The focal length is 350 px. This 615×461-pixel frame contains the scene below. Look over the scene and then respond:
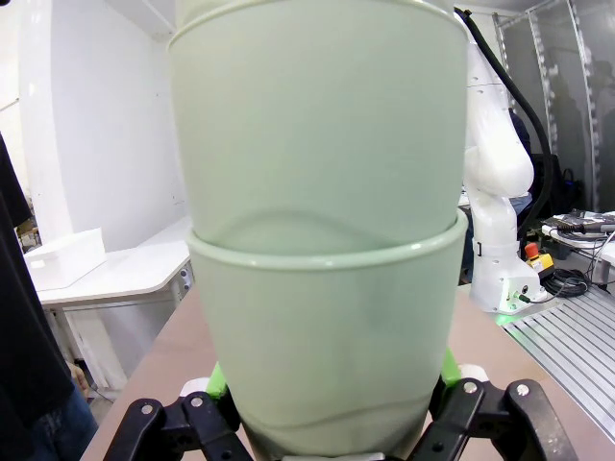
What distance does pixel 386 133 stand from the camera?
0.07 metres

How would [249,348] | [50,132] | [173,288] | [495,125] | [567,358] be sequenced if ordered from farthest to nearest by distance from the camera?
[50,132] → [173,288] → [495,125] → [567,358] → [249,348]

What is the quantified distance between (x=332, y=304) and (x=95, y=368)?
2225 mm

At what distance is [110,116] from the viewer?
6.928 feet

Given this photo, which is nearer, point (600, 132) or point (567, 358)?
point (567, 358)

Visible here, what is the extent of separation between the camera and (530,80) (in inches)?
109.23

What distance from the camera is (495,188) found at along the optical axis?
26.79 inches

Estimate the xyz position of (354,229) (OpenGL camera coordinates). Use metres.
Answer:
(0.009, 0.002, -0.070)

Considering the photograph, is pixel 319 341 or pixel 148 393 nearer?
pixel 319 341

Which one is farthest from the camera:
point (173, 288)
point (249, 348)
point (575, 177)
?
point (575, 177)

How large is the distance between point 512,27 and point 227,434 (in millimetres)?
4089

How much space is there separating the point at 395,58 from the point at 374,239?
37mm

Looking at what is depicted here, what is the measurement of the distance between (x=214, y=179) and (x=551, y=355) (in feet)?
2.44

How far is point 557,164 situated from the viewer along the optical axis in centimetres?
219.4

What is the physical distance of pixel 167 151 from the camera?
10.594 feet

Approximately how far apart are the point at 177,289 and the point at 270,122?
1.17 m

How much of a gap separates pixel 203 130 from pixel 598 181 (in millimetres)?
3405

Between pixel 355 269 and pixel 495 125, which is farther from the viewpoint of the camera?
pixel 495 125

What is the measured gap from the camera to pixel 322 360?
0.08 m

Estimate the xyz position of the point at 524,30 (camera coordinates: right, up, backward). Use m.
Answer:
(2.167, 2.081, -2.584)

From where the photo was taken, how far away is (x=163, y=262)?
1191 millimetres

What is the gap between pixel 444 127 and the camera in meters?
0.07

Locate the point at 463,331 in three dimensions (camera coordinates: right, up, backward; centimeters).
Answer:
(24.1, -14.8, -49.3)
